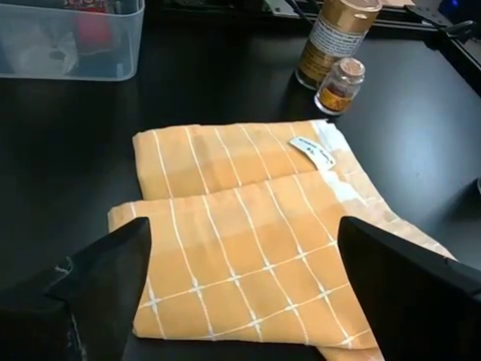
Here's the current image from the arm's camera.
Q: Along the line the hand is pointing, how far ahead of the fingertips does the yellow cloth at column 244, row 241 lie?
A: I'd say 130 millimetres.
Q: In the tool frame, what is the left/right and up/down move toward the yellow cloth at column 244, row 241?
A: It's 8 millimetres right and 82 millimetres down in the gripper's frame.
